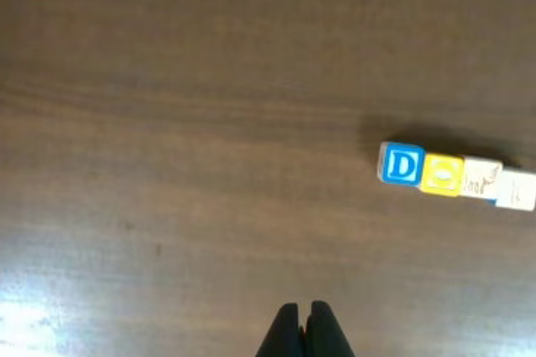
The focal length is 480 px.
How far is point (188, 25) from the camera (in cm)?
39.5
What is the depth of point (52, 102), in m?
0.403
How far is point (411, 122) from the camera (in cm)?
40.0
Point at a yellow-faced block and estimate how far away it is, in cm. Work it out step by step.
Position in the image: (444, 169)
Edge pixels: (439, 195), (445, 155)
Size in the image = sqrt((445 - 439)**2 + (195 - 155)**2) = 40 px
Real size ~ 3.1 cm
Distance = focal length * real size / size in the image = 480 * 3.1 / 40 = 37.2 cm
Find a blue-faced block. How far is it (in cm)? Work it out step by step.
Position in the image: (401, 156)
Edge pixels: (378, 161), (422, 167)
Size in the image = sqrt((422 - 378)**2 + (167 - 161)**2) = 44 px
Real size ~ 3.4 cm
Distance = focal length * real size / size in the image = 480 * 3.4 / 44 = 37.1 cm
